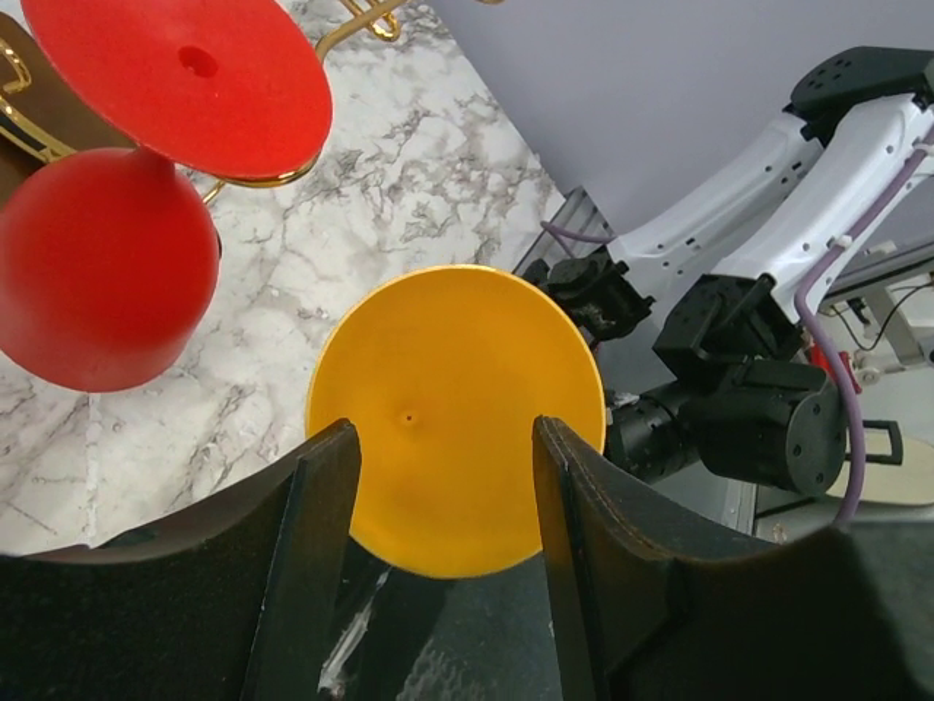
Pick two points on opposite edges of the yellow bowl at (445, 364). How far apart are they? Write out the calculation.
Real size ≈ 8.7 cm
Edges: (399, 277), (522, 560)
Apparent size = sqrt((522 - 399)^2 + (560 - 277)^2) = 309 px
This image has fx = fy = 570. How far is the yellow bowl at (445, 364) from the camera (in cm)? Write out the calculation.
Depth = focal length * real size / apparent size = 570 * 8.7 / 309 = 16.0 cm
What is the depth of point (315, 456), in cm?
11.1
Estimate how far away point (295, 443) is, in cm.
43.2
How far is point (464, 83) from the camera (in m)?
0.74
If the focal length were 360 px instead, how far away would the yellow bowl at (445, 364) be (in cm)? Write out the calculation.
Depth = focal length * real size / apparent size = 360 * 8.7 / 309 = 10.1 cm
